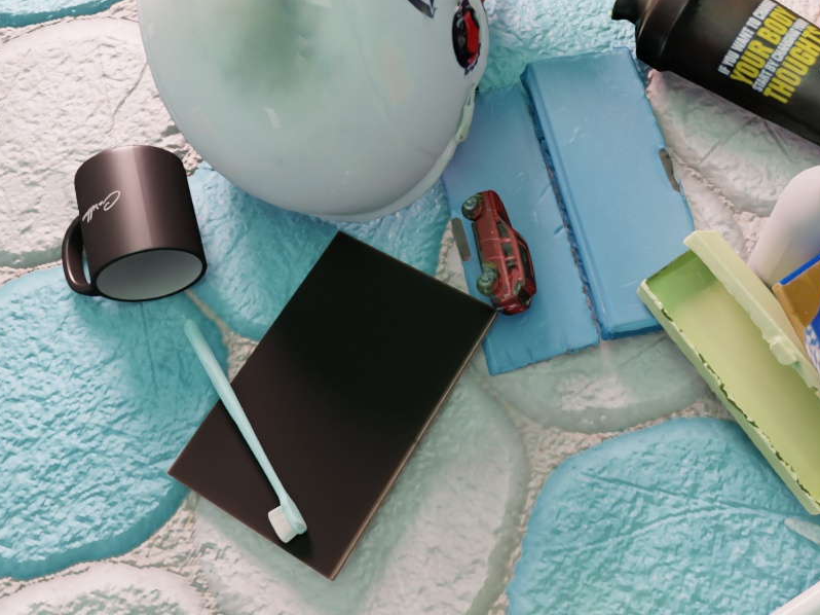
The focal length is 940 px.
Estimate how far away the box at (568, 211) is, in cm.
69.7
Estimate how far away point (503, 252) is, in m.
0.642
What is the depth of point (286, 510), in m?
0.632
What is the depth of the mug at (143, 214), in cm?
68.8
